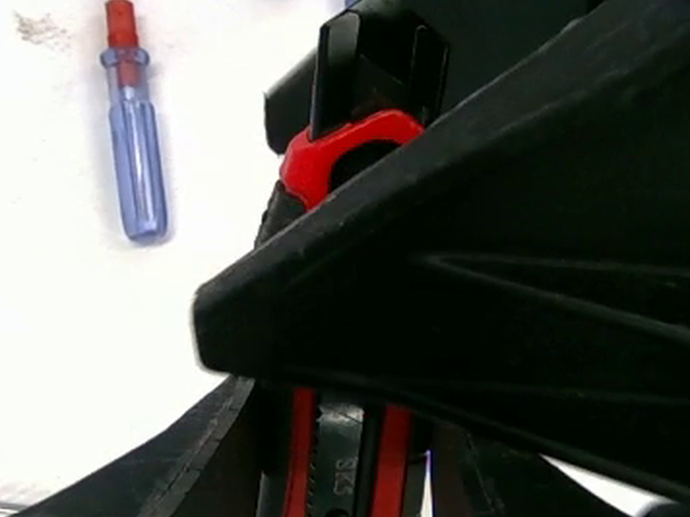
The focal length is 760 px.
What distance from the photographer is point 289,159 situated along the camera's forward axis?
0.380 feet

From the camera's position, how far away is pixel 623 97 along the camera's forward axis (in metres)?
0.07

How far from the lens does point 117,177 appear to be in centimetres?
32.4

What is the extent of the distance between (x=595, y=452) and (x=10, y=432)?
0.27 metres

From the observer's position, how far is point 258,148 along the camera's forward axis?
1.170 feet

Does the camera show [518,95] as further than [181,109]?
No

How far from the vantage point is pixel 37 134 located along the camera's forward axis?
1.062ft

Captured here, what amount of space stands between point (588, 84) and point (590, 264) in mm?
21

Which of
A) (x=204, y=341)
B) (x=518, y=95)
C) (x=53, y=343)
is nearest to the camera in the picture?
(x=518, y=95)

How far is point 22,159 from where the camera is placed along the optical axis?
0.32m

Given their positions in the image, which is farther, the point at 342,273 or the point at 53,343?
the point at 53,343

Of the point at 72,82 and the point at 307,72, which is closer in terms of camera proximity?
the point at 307,72

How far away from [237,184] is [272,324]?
0.847ft

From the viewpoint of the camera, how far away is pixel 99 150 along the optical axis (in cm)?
33.1

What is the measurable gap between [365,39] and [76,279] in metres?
0.24

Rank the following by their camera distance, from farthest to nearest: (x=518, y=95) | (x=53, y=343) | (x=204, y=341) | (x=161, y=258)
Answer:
(x=161, y=258) > (x=53, y=343) > (x=204, y=341) > (x=518, y=95)

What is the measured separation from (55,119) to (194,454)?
10.39 inches

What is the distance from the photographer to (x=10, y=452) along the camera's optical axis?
0.990 ft

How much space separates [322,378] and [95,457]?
0.798 ft

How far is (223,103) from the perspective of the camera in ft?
1.16

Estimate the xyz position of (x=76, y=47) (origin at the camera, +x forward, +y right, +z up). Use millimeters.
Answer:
(335, -115, 91)

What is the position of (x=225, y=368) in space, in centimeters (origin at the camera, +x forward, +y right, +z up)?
(10.5, -1.6, -1.5)

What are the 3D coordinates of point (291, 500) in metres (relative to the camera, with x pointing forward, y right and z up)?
(0.136, -0.010, -0.044)
